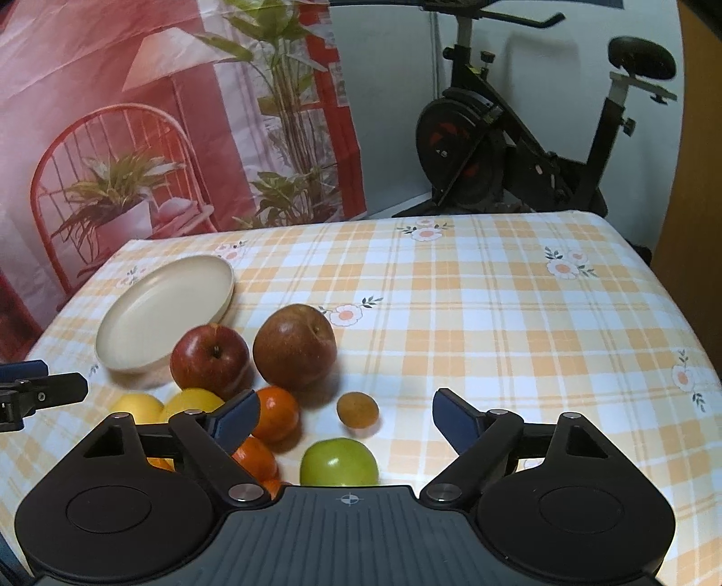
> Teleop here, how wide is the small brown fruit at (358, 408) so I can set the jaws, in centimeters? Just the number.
2.9
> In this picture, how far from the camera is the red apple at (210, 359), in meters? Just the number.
0.241
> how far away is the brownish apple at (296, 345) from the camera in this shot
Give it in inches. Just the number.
9.1
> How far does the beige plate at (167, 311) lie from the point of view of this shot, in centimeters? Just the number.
37.6
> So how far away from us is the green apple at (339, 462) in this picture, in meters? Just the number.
0.170
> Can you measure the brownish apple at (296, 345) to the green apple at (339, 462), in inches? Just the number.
3.5
